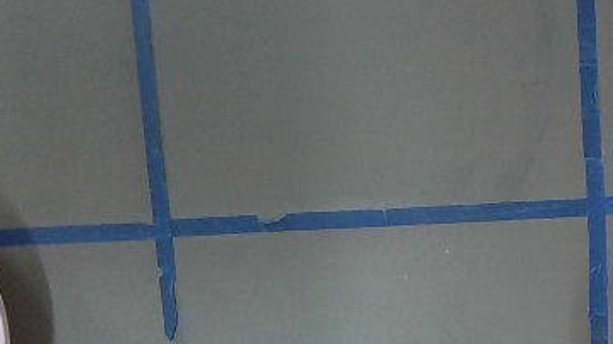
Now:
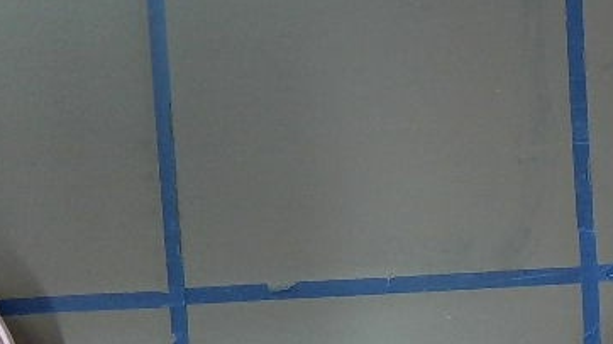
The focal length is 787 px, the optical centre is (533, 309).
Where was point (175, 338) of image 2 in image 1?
[161, 272]
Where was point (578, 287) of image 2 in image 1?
[584, 220]
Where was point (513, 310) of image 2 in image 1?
[516, 245]
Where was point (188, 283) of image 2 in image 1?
[174, 215]
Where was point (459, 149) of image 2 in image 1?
[459, 72]
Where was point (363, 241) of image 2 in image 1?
[357, 170]
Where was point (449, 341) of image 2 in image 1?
[449, 277]
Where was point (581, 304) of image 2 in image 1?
[588, 238]
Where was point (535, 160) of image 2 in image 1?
[540, 83]
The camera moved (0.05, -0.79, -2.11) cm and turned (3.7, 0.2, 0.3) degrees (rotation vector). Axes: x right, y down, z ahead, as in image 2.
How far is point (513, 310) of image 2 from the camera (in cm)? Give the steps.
In image 1: (516, 245)
Lens distortion: small
Without the rotation = (516, 245) rotated by (-3.7, -0.2, -0.3) degrees = (513, 296)
Parallax in y = 296 - 310 = -14 px
Pixels from centre = 296 - 309 = -13 px
Depth = (focal length * move down - pixels from centre * move ahead) / parallax = (787 * (-0.79) - (-13) * (-2.11)) / (-14) = (-621.73 - 27.43) / (-14) = -649.16 / (-14) = 46.4 cm
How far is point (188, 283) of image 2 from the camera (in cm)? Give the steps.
In image 1: (174, 215)
Lens distortion: small
Without the rotation = (174, 215) rotated by (-3.7, -0.2, -0.3) degrees = (172, 268)
Parallax in x = 172 - 188 = -16 px
Pixels from centre = 172 - 533 = -361 px
Depth = (focal length * move right - pixels from centre * move ahead) / parallax = (787 * 0.05 - (-361) * (-2.11)) / (-16) = (39.35 - 761.71) / (-16) = -722.36 / (-16) = 45.1 cm
